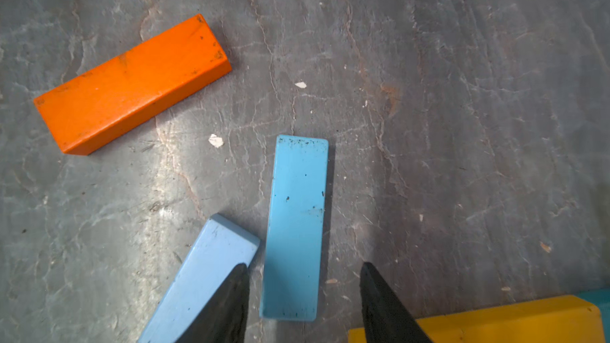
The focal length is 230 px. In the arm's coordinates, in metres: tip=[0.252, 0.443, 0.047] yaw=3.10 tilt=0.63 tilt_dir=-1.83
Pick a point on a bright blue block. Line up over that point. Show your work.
Bright blue block: pixel (297, 223)
Where the gripper would land: (299, 264)
Gap right in the image: about -0.003 m
Gap up in the image: about 0.020 m
Image right, in the arm's axes = (cos(yaw), sin(yaw)) = (cos(3.10), sin(3.10)) = (-0.999, 0.042)
Image up, in the arm's axes = (-sin(yaw), cos(yaw)) = (-0.042, -0.999)
Move = gap right * image right + gap up * image up = -0.003 * (-0.999, 0.042) + 0.020 * (-0.042, -0.999) = (0.002, -0.020) m
New position = tip + move = (0.252, 0.443) + (0.002, -0.020) = (0.254, 0.423) m
Distance to move = sqrt(0.002^2 + (-0.020)^2) = 0.02010 m
Lined up before moving (within 0.02 m)? 0.02010 >= 0.02, so no
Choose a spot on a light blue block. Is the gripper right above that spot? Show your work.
Light blue block: pixel (201, 282)
Where the gripper would land: (299, 264)
Gap right in the image: about -0.049 m
Gap up in the image: about -0.006 m
Image right, in the arm's axes = (cos(yaw), sin(yaw)) = (cos(3.10), sin(3.10)) = (-0.999, 0.042)
Image up, in the arm's axes = (-sin(yaw), cos(yaw)) = (-0.042, -0.999)
Move = gap right * image right + gap up * image up = -0.049 * (-0.999, 0.042) + (-0.006) * (-0.042, -0.999) = (0.049, 0.004) m
New position = tip + move = (0.252, 0.443) + (0.049, 0.004) = (0.301, 0.447) m
Distance to move = sqrt(0.049^2 + 0.004^2) = 0.049 m
Lined up (within 0.02 m)? 0.049 >= 0.02, so no
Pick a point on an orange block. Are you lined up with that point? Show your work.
Orange block: pixel (131, 84)
Where the gripper would land: (299, 264)
Gap right in the image: about -0.088 m
Gap up in the image: about 0.084 m
Image right, in the arm's axes = (cos(yaw), sin(yaw)) = (cos(3.10), sin(3.10)) = (-0.999, 0.042)
Image up, in the arm's axes = (-sin(yaw), cos(yaw)) = (-0.042, -0.999)
Move = gap right * image right + gap up * image up = -0.088 * (-0.999, 0.042) + 0.084 * (-0.042, -0.999) = (0.084, -0.088) m
New position = tip + move = (0.252, 0.443) + (0.084, -0.088) = (0.336, 0.355) m
Distance to move = sqrt(0.084^2 + (-0.088)^2) = 0.122 m
Lined up (within 0.02 m)? 0.122 >= 0.02, so no
